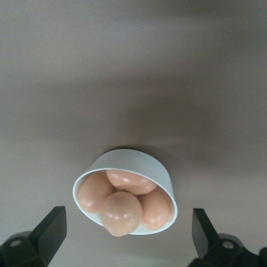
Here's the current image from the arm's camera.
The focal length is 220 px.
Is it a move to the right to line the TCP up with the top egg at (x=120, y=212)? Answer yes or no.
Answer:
No
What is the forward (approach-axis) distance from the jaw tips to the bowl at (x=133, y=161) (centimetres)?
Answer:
About 6.2cm
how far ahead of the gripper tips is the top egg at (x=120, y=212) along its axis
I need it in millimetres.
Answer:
About 41mm
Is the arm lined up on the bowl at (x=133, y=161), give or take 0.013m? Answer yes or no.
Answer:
No
